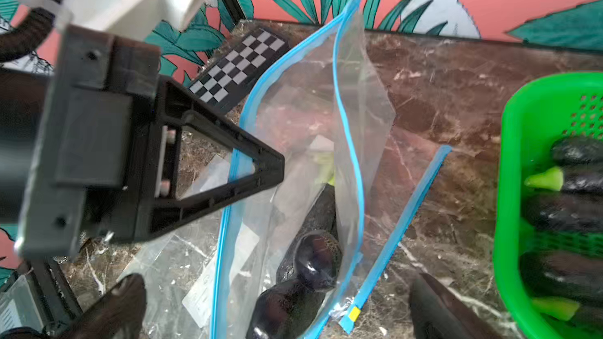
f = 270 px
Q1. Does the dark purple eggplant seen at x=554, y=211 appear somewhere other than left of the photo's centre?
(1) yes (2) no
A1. 1

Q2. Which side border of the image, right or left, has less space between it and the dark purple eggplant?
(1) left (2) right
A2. 2

